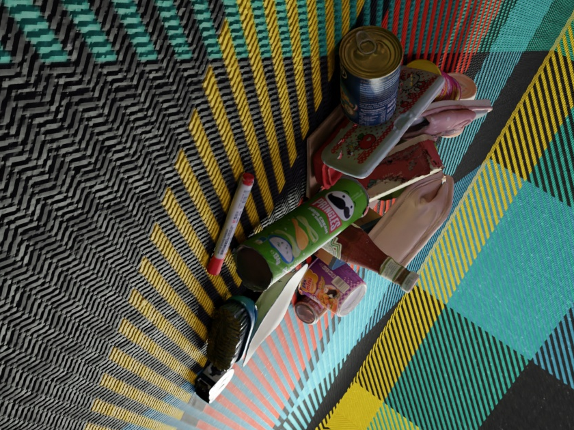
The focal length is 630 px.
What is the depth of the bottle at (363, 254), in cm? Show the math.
Opposite edges: (327, 242), (418, 278)
Real span ≈ 15.5 cm
Apparent span = √((418 − 327)² + (278 − 242)²) = 98 px
Depth = focal length × real span ÷ apparent span = 630 × 15.5 ÷ 98 = 99.6 cm
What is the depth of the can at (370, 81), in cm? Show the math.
Opposite edges: (370, 25), (370, 125)
Real span ≈ 12.5 cm
Apparent span = 125 − 25 = 100 px
Depth = focal length × real span ÷ apparent span = 630 × 12.5 ÷ 100 = 78.8 cm
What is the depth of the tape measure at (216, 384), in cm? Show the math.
Opposite edges: (232, 367), (206, 402)
Real span ≈ 7.1 cm
Apparent span = √((232 − 206)² + (402 − 367)²) = 44 px
Depth = focal length × real span ÷ apparent span = 630 × 7.1 ÷ 44 = 101.7 cm
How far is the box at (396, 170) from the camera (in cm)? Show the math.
Opposite edges: (363, 186), (436, 150)
Real span ≈ 13.2 cm
Apparent span = √((436 − 363)² + (186 − 150)²) = 81 px
Depth = focal length × real span ÷ apparent span = 630 × 13.2 ÷ 81 = 102.7 cm
